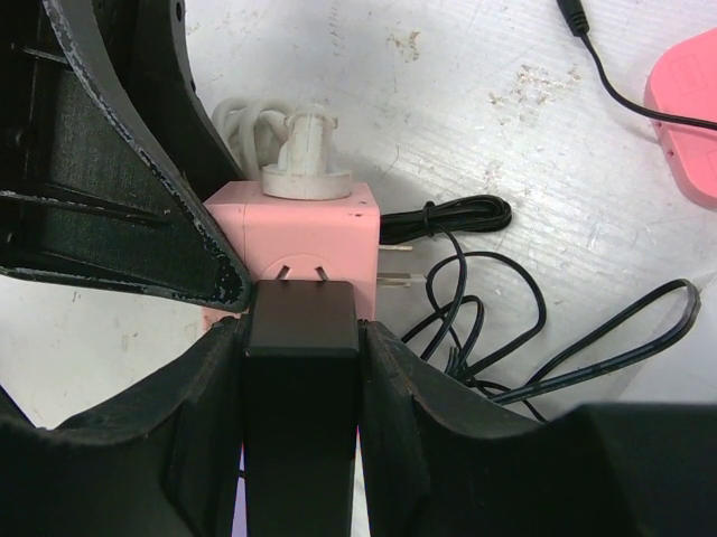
Where along the depth axis is the pink cube at (287, 228), counting from the camera?
Options: 28 mm | 152 mm | 50 mm | 87 mm

152 mm

Give me the depth of the point at (525, 52).
Options: 404 mm | 234 mm

234 mm

Quick one: the white plug at (307, 168) or the black plug at (303, 369), which is farther out from the camera?
Options: the white plug | the black plug

the white plug

Depth to the point at (643, 189), please.
Options: 123 mm | 214 mm

214 mm

